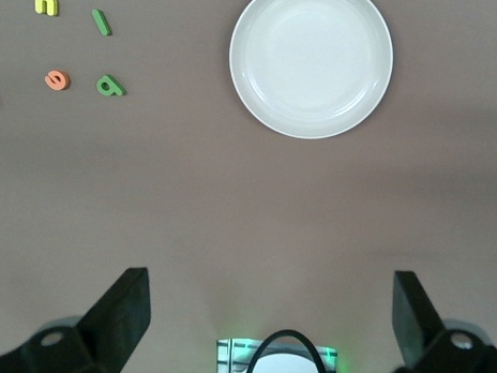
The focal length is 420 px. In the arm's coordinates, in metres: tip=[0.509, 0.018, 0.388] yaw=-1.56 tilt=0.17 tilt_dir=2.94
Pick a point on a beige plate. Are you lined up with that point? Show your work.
Beige plate: pixel (310, 56)
Where the gripper would land: (301, 91)
Offset right in the picture ≈ 0.011 m
Offset up in the picture ≈ 0.045 m
Picture right, in the arm's axes = (cos(yaw), sin(yaw)) = (cos(-1.56), sin(-1.56)) = (0.011, -1.000)
Picture up, in the arm's axes = (-sin(yaw), cos(yaw)) = (1.000, 0.011)
Move = offset right * picture right + offset up * picture up = 0.011 * (0.011, -1.000) + 0.045 * (1.000, 0.011) = (0.045, -0.011) m
Target = tip + move = (0.509, 0.018) + (0.045, -0.011) = (0.554, 0.007) m
Length of the move = sqrt(0.045^2 + (-0.011)^2) = 0.046 m
Lined up (within 0.02 m)? 0.046 >= 0.02, so no
